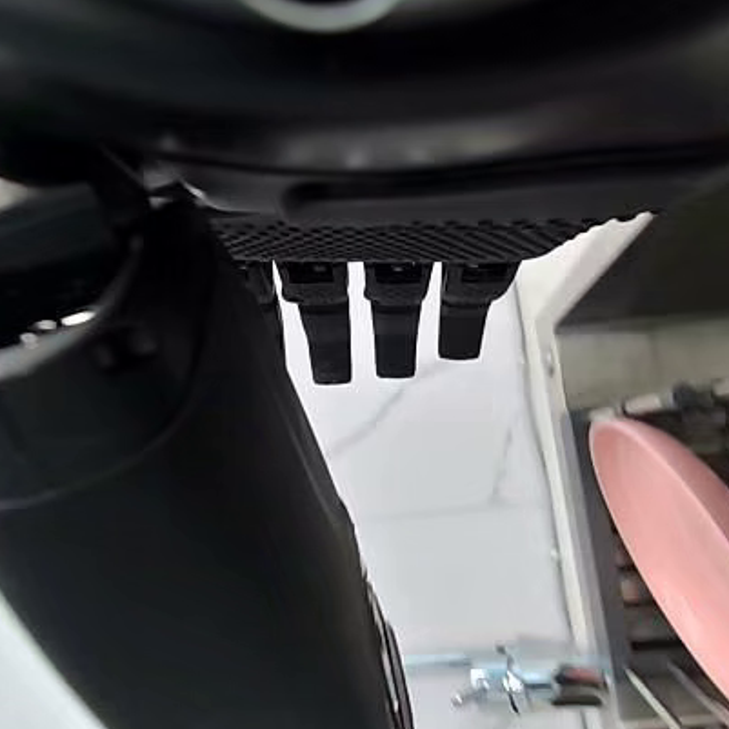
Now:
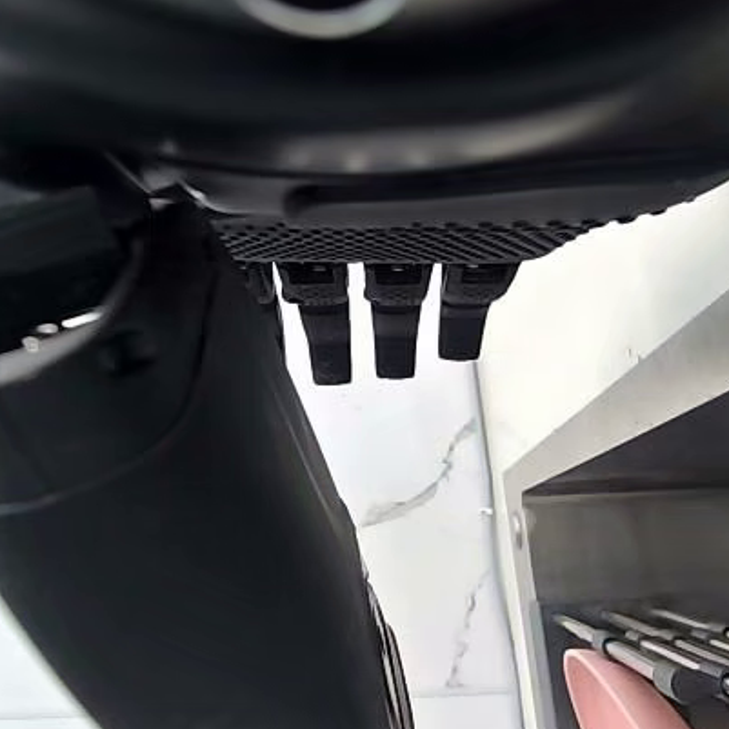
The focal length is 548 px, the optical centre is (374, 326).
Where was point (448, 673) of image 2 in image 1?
[489, 492]
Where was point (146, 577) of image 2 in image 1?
on the gripper
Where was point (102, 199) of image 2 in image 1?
on the gripper
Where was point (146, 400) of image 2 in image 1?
on the gripper
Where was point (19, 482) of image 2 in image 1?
on the gripper
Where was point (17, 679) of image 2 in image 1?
hidden
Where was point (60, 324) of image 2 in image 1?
on the gripper
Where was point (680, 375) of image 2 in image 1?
hidden
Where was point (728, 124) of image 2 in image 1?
on the gripper
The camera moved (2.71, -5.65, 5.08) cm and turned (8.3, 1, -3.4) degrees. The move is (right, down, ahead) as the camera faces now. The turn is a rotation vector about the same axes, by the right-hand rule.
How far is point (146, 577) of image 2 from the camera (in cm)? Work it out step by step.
Match in image 1: it moves with the camera, so can't triangulate
Estimated depth ≈ 5.5 cm
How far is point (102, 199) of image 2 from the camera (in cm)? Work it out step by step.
Match in image 1: it moves with the camera, so can't triangulate
Estimated depth ≈ 5.2 cm
